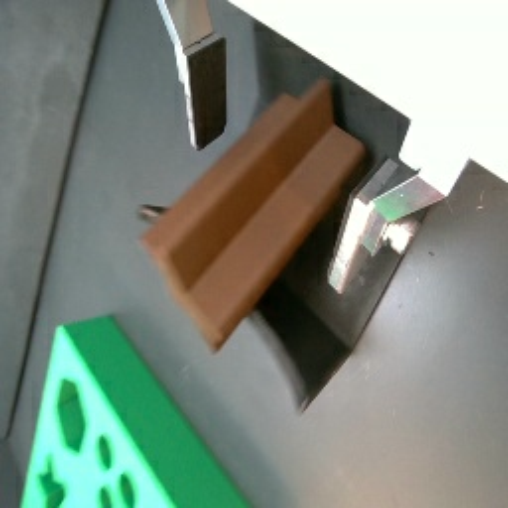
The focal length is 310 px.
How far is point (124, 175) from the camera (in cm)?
30.3
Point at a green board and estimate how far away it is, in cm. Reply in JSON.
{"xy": [108, 433], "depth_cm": 24.2}
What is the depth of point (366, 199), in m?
0.107
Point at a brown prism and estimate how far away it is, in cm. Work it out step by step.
Location: (221, 247)
Edges: (175, 297), (339, 130)
Size in pixels = sqrt((339 - 175)^2 + (297 - 130)^2) = 234 px
Actual size ≈ 10.2 cm
Distance = focal length * actual size / size in pixels = 310 * 10.2 / 234 = 13.5 cm
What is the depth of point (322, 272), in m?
0.190
